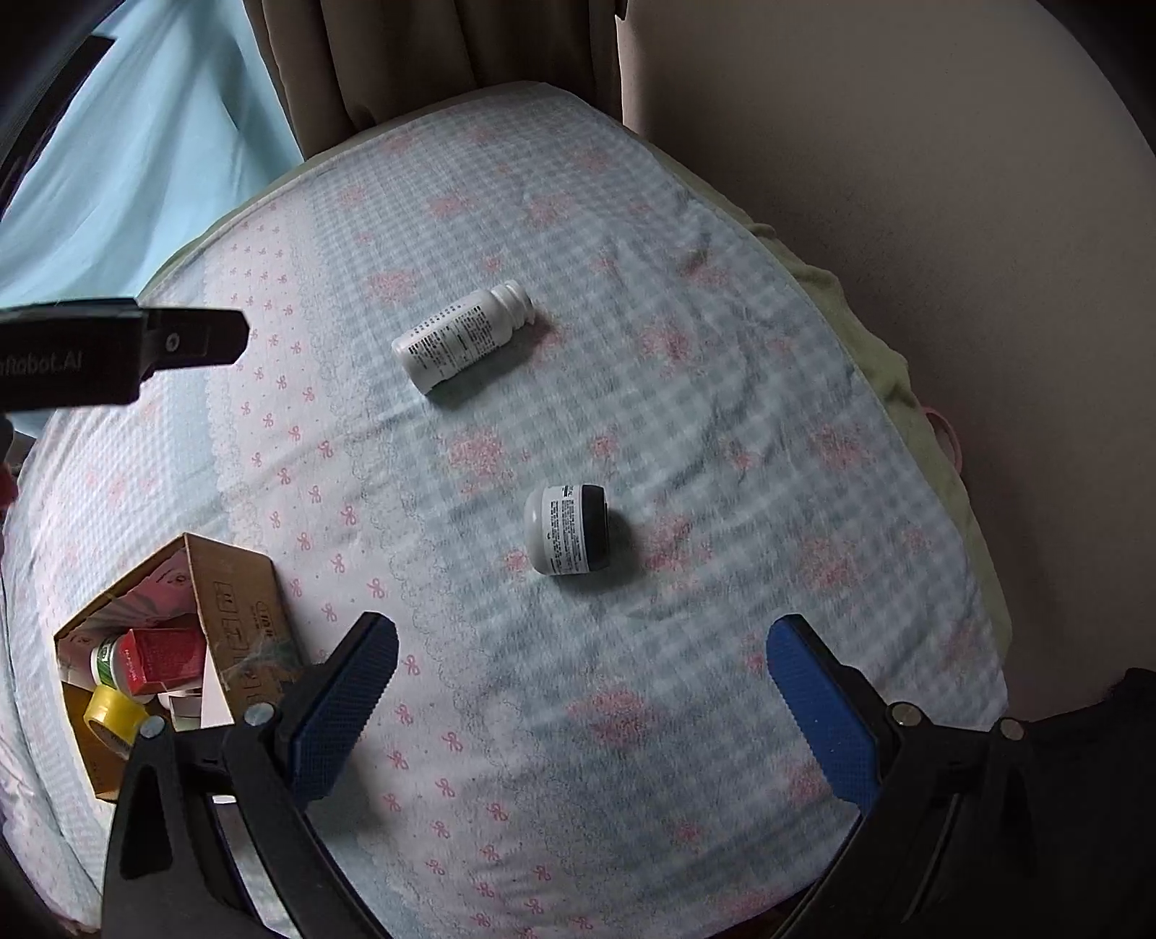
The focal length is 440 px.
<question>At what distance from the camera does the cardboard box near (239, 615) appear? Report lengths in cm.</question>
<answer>22.9 cm.</answer>
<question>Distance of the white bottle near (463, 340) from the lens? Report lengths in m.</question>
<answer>0.298 m.</answer>
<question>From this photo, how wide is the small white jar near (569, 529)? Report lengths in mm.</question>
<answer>48 mm.</answer>
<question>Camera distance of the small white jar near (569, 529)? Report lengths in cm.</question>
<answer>25.2 cm.</answer>
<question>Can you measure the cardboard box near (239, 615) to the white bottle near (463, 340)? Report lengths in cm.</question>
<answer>25.4 cm.</answer>
